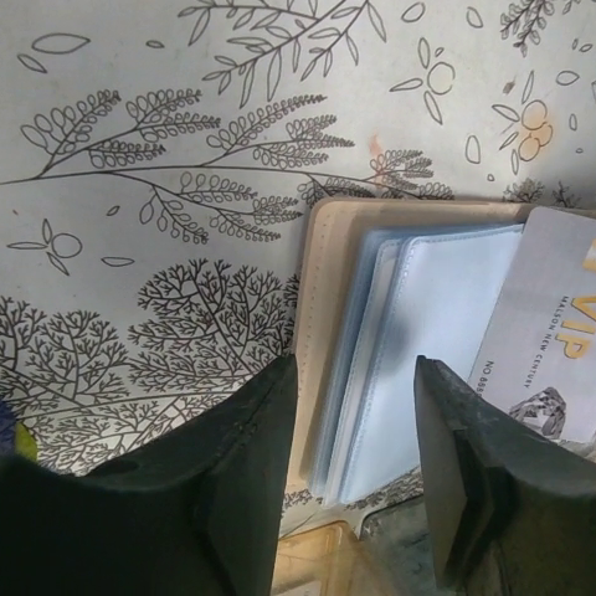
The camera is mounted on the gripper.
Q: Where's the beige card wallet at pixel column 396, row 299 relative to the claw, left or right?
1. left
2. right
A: 2
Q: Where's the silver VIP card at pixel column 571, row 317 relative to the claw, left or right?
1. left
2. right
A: 2
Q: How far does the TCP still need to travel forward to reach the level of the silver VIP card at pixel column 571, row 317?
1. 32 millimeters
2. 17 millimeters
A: 1
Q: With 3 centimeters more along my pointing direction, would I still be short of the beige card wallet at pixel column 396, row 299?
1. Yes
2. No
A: 2
